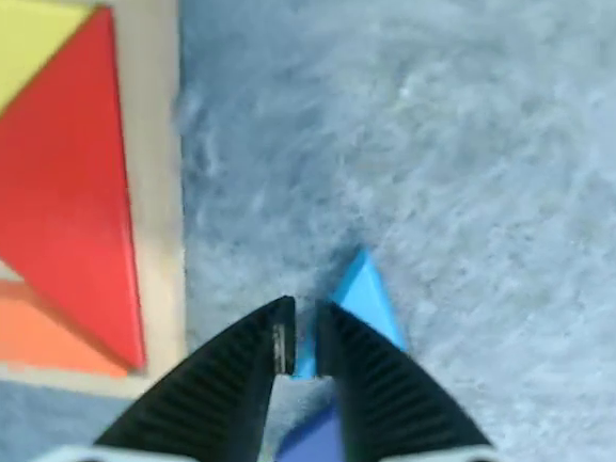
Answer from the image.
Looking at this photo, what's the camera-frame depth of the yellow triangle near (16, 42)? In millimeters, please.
Approximately 96 mm
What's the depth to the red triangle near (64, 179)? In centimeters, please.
Approximately 11.1 cm
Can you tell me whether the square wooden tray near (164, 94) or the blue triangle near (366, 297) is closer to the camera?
The square wooden tray
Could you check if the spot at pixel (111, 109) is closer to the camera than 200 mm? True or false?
True
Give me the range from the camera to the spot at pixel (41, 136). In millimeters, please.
Approximately 106 mm
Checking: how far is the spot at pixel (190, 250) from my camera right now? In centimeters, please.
Approximately 13.0 cm
